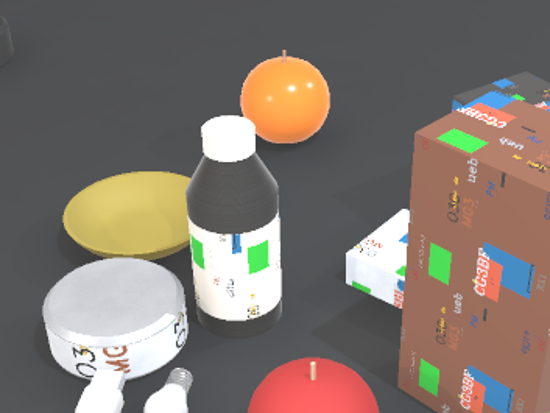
### What's the distance from my viewpoint to the bottle at [234, 232] (centimeters)? Answer in JSON.
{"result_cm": 55.8}

### What's nearer the camera in this picture, the bulb at [170, 396] or the spot at pixel [385, 243]? Answer in JSON.
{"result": "bulb at [170, 396]"}

### Give me the depth of the can at [116, 318]. (in centimeters) Answer in JSON.
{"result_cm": 56.7}

